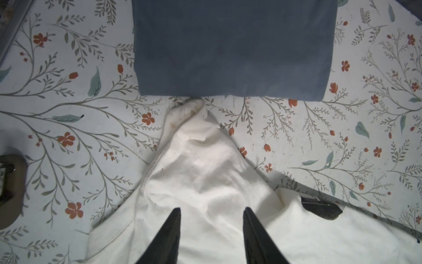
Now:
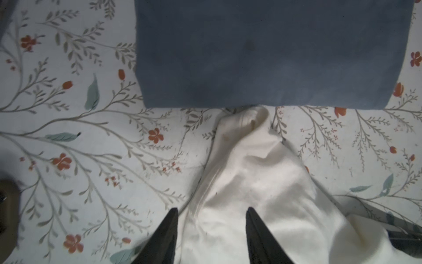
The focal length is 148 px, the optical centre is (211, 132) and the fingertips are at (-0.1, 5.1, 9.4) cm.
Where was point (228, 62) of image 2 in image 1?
[204, 61]
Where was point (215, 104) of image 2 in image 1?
[195, 94]
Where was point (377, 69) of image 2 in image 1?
[313, 71]
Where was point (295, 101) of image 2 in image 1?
[255, 93]
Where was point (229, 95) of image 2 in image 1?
[206, 86]
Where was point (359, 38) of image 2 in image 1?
[299, 48]
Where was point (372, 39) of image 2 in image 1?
[308, 49]
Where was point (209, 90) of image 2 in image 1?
[190, 82]
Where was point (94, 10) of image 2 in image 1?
[98, 17]
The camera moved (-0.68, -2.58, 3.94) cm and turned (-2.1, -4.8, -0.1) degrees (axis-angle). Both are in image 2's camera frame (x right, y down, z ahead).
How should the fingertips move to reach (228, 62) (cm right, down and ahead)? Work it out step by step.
Match in image 1: (204, 61)
Lens distortion: small
With the camera's turn undone = (204, 61) rotated by (2.1, 4.8, 0.1) degrees = (217, 54)
Shift in x = 217 − 228 = -11 px
Pixels from centre = 217 − 211 = 6 px
Depth = (focal length × move right − pixels from centre × move ahead) / shift = (148 × (-0.68) − 6 × 3.94) / (-11) = (-100.64 − 23.64) / (-11) = -124.28 / (-11) = 11.3 cm
Right of the camera ≈ 1.3 cm
Down from the camera ≈ -5.0 cm
From the fingertips = (right, down, depth) − fingertips = (1.3, -5.0, 11.3) − (-0.1, 5.1, 9.4) = (1.4, -10.1, 1.9) cm
Between the fingers? no
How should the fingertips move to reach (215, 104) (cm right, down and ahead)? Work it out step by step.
Match in image 1: (195, 94)
Lens distortion: small, but non-square pixels can throw off triangulation
Depth ≈ 13.7 cm
Right of the camera ≈ 0.4 cm
Down from the camera ≈ -2.4 cm
From the fingertips = (right, down, depth) − fingertips = (0.4, -2.4, 13.7) − (-0.1, 5.1, 9.4) = (0.5, -7.5, 4.3) cm
Between the fingers? no
